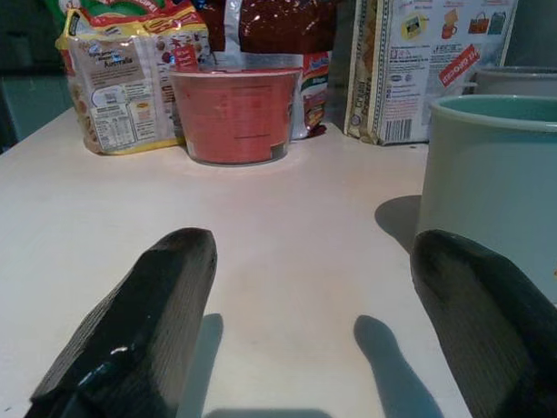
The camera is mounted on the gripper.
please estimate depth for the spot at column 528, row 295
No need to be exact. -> 7 centimeters or so.
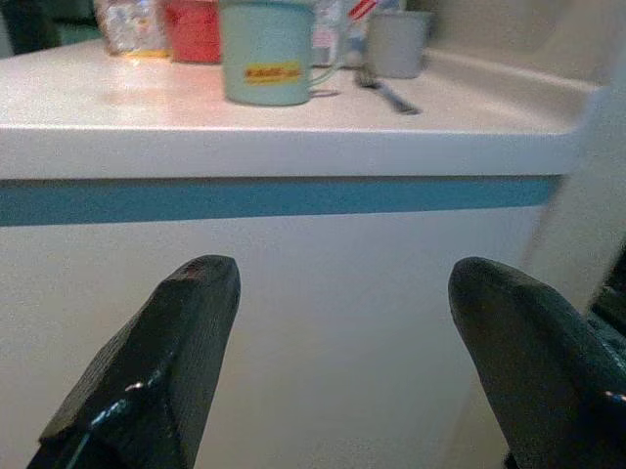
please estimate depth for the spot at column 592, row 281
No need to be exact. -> 41 centimeters or so.
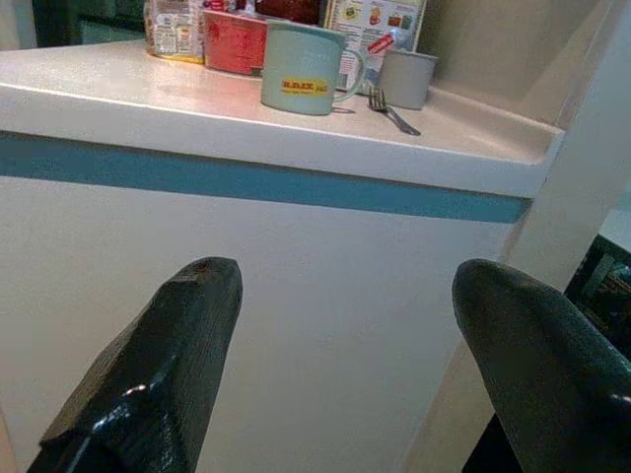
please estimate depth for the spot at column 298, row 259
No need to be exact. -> 42 centimeters or so.
